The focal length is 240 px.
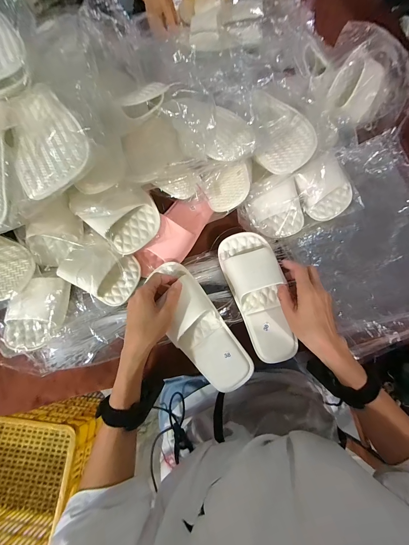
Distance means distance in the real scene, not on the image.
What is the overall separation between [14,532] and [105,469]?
3.761ft

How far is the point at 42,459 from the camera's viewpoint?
1.059m

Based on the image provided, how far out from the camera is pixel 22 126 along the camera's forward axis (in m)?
0.330

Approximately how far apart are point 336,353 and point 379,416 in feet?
0.320

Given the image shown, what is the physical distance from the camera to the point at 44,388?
1.311ft

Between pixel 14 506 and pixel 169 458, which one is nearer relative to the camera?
pixel 169 458

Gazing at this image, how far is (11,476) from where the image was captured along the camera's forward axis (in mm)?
1044

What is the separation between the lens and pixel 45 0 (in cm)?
172.0

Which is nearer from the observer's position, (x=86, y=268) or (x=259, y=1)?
(x=86, y=268)

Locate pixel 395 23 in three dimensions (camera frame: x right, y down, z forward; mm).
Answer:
(631, -826, 783)

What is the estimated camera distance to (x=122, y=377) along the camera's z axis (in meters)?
0.307

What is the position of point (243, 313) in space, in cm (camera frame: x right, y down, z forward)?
(6.9, 7.3, 41.8)

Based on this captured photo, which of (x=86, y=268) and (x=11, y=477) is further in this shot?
(x=11, y=477)

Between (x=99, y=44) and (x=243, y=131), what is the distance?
0.503 m

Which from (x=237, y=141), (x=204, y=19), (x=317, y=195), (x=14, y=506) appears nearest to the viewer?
(x=237, y=141)

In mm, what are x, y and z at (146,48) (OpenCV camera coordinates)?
(-142, -548, 580)

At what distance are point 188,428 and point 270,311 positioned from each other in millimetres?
311

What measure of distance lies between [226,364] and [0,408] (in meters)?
0.383

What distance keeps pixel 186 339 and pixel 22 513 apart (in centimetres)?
129.6

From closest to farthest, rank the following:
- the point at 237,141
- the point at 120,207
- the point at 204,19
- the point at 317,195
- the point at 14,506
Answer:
the point at 237,141
the point at 120,207
the point at 317,195
the point at 204,19
the point at 14,506

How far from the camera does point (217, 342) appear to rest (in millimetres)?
397

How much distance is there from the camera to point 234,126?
0.391 m

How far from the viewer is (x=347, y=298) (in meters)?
0.421
